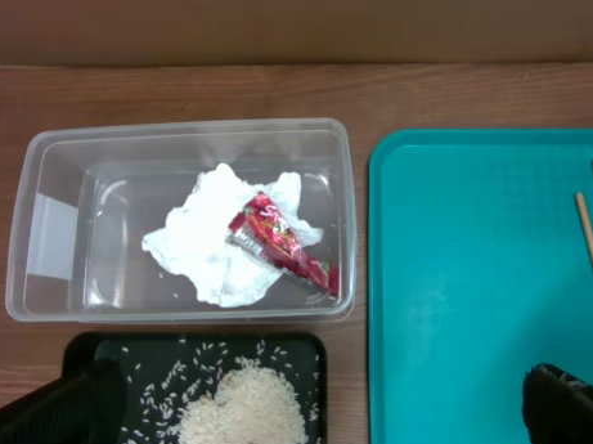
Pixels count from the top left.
The red wrapper lies roughly 34 cm from the fingertips.
The side of the gripper that the teal tray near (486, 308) is on is the right.
The approach depth from the fingertips to the teal tray is about 30 cm.
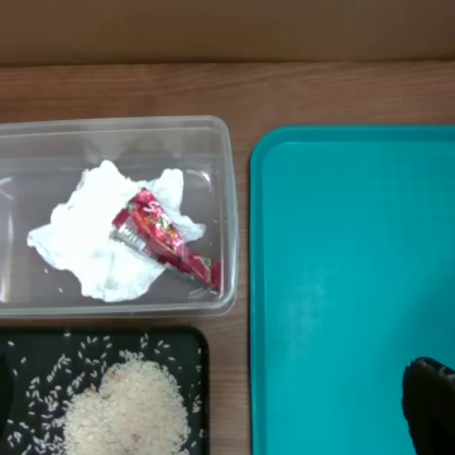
The teal tray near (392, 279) lies roughly 42 cm from the fingertips.
The side of the gripper that the red wrapper is on is the left.
The approach depth from the fingertips to the red wrapper is about 31 cm.
